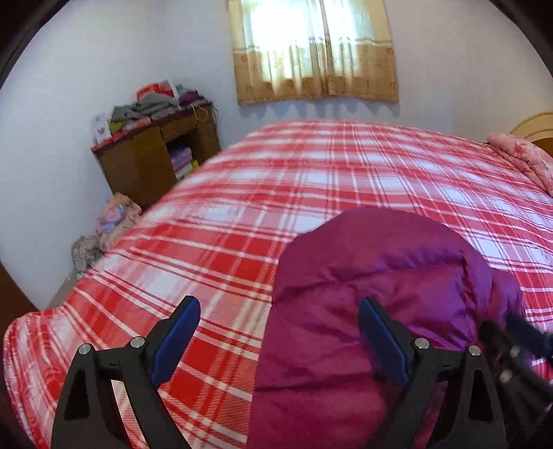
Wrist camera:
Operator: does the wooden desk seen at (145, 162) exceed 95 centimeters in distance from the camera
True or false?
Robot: true
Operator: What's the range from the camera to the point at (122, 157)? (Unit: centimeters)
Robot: approx. 118.5 centimeters
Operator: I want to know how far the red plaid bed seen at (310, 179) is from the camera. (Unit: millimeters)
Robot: approx. 419 millimeters
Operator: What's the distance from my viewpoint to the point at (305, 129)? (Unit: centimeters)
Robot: approx. 82.5 centimeters
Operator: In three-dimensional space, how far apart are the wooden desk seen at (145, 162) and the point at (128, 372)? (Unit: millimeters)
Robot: approx. 1651 millimeters
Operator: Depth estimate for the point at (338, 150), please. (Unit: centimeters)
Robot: approx. 56.3 centimeters
